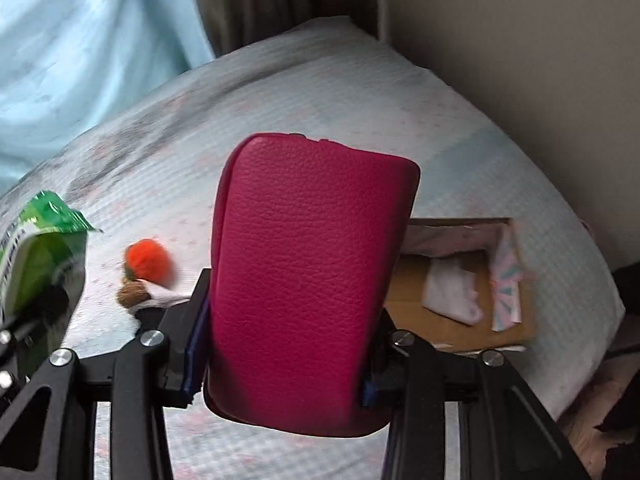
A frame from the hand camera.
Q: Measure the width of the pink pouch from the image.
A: 0.049 meters.
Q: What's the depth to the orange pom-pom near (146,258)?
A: 0.472 meters.
